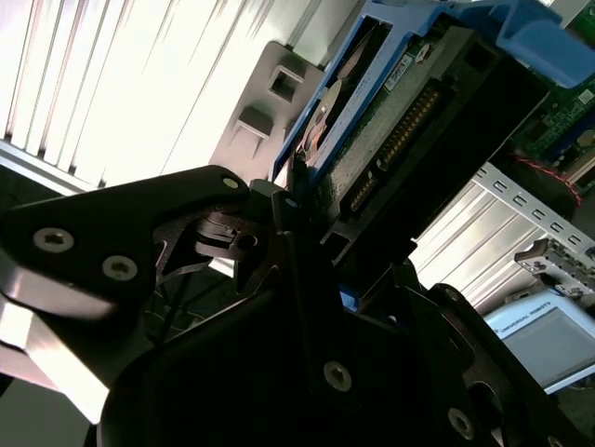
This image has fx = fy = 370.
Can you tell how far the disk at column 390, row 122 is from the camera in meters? 0.111 m
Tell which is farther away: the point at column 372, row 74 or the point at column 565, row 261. the point at column 565, row 261
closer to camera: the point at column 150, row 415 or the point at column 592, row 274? the point at column 150, row 415
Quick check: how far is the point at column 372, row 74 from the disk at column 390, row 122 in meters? 0.035 m
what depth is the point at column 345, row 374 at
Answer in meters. 0.068 m
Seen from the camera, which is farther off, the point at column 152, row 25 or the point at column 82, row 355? the point at column 152, row 25
